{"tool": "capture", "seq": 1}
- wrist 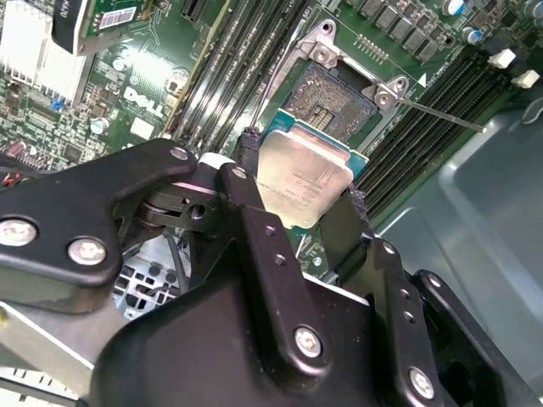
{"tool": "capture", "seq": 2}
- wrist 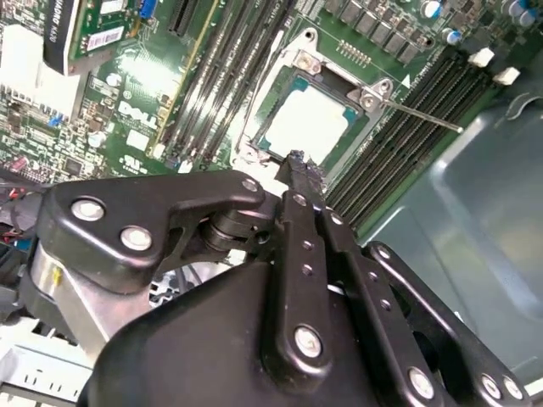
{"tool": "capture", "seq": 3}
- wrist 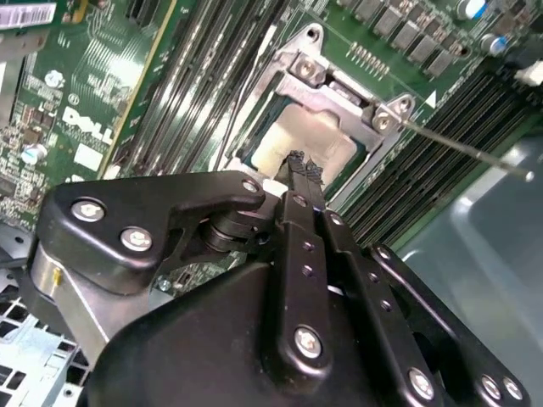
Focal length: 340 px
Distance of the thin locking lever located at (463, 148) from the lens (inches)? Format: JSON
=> {"value_in": 4.9}
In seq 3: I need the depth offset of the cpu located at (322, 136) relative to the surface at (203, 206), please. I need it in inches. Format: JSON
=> {"value_in": 2.8}
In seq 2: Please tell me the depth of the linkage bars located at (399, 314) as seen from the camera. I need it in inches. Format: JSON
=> {"value_in": 3.3}
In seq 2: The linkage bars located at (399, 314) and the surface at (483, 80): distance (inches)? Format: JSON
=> {"value_in": 6.9}
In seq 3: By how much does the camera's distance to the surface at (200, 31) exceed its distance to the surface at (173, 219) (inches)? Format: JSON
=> {"value_in": 2.4}
